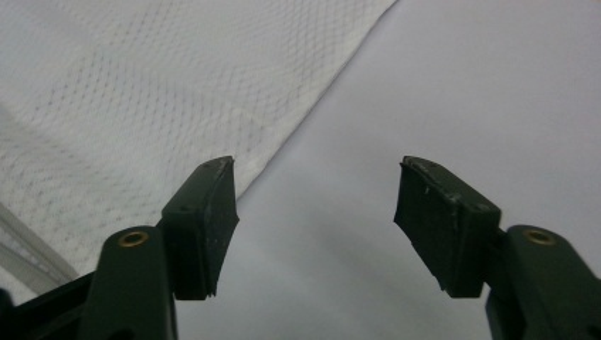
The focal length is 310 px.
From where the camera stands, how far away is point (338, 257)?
0.135 meters

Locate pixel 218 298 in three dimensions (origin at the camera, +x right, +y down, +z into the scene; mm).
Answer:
(-34, 54, 129)

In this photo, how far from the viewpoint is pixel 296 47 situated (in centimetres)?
19.8

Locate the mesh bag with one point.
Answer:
[163,91]

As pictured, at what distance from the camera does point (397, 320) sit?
0.122 metres

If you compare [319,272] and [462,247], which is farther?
[319,272]

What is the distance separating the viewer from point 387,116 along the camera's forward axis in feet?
0.560

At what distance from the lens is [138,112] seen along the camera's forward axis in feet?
0.587

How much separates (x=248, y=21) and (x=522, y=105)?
0.586 feet

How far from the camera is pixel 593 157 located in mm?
152

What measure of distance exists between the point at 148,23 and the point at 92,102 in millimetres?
74

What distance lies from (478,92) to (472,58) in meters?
0.028

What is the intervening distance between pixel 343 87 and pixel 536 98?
0.108m

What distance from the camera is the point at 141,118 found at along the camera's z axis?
0.177 meters

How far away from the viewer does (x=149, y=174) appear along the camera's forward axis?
159mm

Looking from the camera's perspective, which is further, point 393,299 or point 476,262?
point 393,299

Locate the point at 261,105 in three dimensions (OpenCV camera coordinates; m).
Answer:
(-0.022, -0.037, 0.176)

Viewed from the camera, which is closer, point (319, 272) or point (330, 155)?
point (319, 272)
